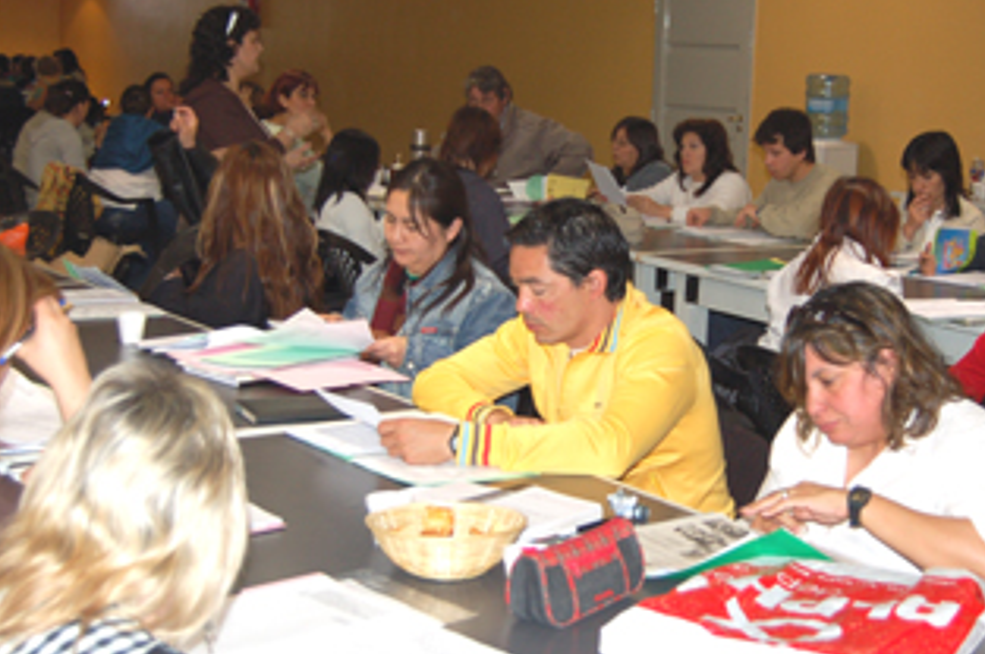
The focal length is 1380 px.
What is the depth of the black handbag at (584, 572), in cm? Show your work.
Endpoints: (507, 599), (644, 555)
True span ≈ 18.1 cm
Span in pixels = √((644 − 507)² + (599 − 555)²) = 144 px
Depth = focal length × true span ÷ span in pixels = 1380 × 18.1 ÷ 144 = 173.5 cm
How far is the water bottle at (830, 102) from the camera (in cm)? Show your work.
Endpoints: (826, 73), (826, 139)
True span ≈ 38.2 cm
Span in pixels = 139 − 73 = 66 px
Depth = focal length × true span ÷ span in pixels = 1380 × 38.2 ÷ 66 = 798.7 cm
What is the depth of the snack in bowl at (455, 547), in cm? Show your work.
Endpoints: (365, 523), (526, 523)
True span ≈ 22.0 cm
Span in pixels = 526 − 365 = 161 px
Depth = focal length × true span ÷ span in pixels = 1380 × 22.0 ÷ 161 = 188.6 cm
